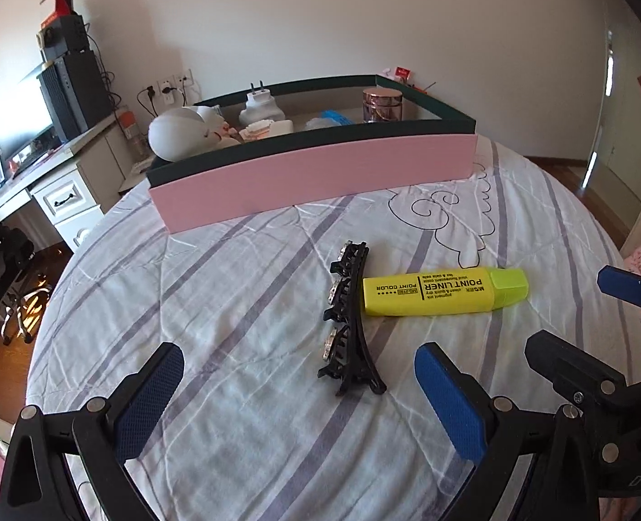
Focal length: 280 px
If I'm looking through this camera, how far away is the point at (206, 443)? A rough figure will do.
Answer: That's 0.10m.
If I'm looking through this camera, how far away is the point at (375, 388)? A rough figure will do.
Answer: That's 0.12m.
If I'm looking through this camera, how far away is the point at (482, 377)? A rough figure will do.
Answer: That's 0.11m.
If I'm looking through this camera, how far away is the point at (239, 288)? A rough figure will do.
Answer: That's 0.17m.
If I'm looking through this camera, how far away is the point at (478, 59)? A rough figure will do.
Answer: That's 1.15m.
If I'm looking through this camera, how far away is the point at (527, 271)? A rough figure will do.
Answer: That's 0.15m.
